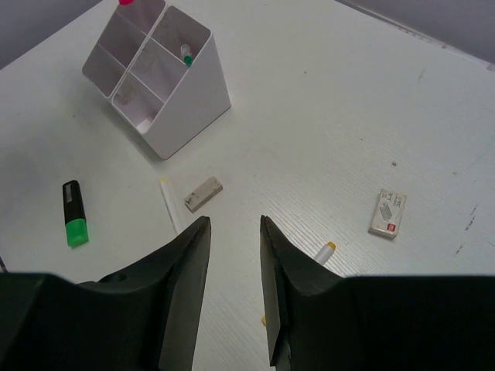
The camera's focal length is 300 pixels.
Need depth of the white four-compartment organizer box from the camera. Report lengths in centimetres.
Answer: 41.8 cm
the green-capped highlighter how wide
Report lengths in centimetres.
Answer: 2.7 cm
